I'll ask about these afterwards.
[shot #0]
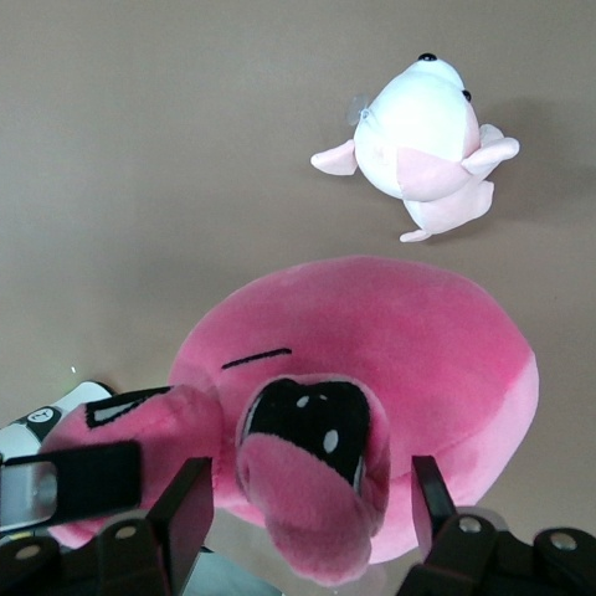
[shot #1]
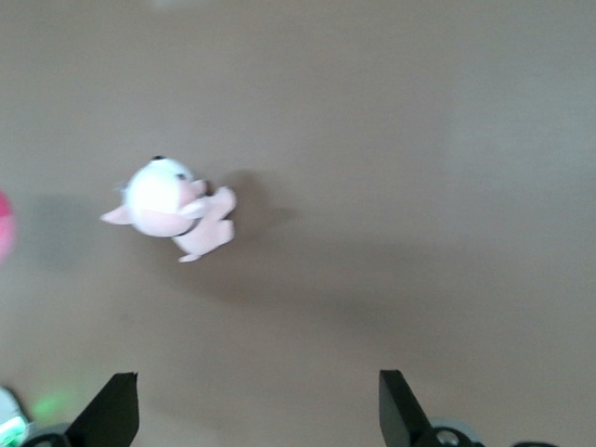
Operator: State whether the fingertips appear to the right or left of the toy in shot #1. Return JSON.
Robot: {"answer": "right"}
